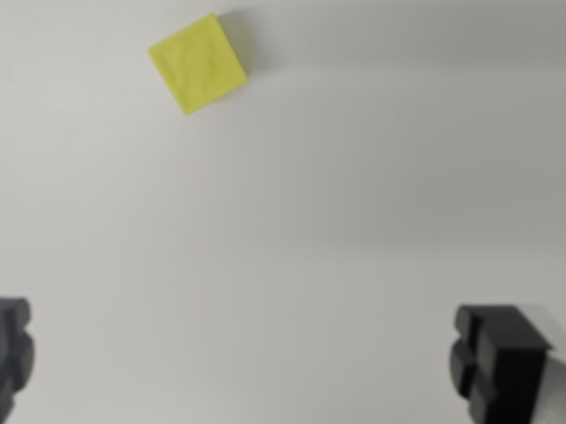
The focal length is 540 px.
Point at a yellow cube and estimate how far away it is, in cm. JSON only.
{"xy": [198, 64], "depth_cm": 38.5}
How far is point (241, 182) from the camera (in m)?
0.456
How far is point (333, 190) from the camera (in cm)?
45.5
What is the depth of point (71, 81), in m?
0.443
